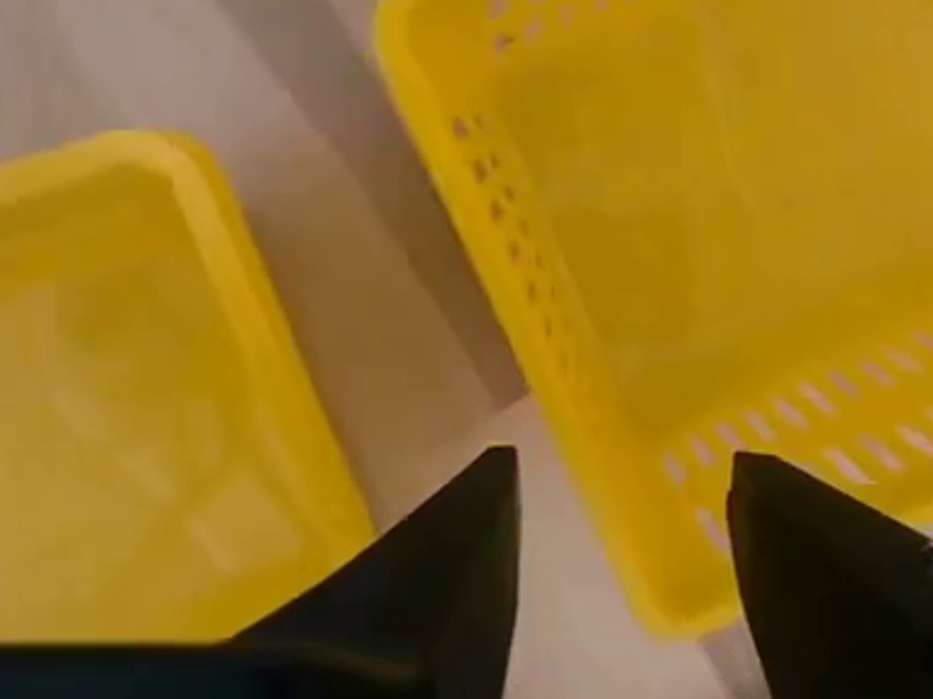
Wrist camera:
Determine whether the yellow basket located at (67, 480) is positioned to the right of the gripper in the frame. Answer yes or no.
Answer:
No.
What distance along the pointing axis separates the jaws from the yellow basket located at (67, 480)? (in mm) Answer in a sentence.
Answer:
In the pointing direction, the distance still to close between the jaws and the yellow basket located at (67, 480) is 52 millimetres.
